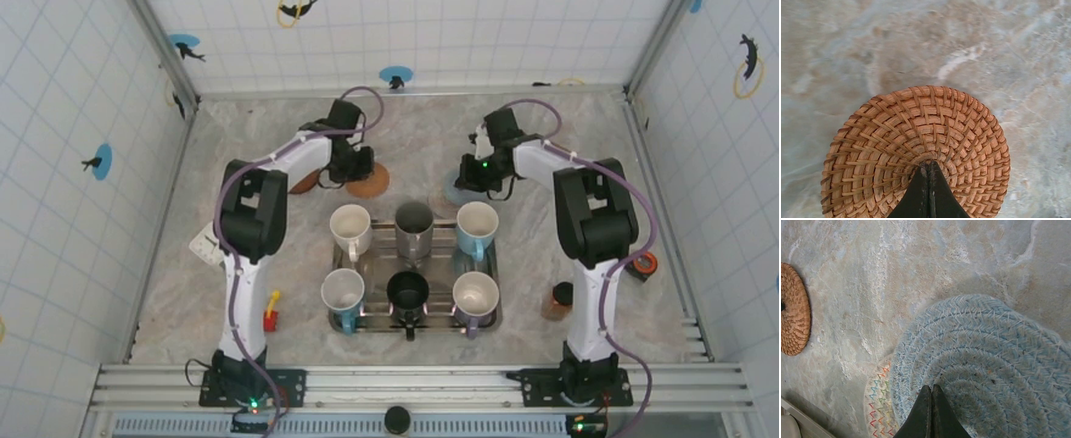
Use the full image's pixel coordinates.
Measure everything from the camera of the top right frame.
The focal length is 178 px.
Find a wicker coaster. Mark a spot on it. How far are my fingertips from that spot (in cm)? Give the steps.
Where the fingertips would meet: pixel (928, 171), depth ~ 9.6 cm
Wicker coaster: pixel (894, 145), depth ~ 9.0 cm
Ahead = object depth - fingertip depth = 9.0 - 9.6 = -0.6 cm
Right of the fingertips ~ -1.7 cm
Down from the fingertips ~ -1.5 cm
Distance = sqrt(ahead**2 + right**2 + down**2) = sqrt((-0.6)**2 + (-1.7)**2 + (-1.5)**2) = 2.3 cm
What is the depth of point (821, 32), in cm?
8.1
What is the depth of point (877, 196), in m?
0.092
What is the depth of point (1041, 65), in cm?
11.6
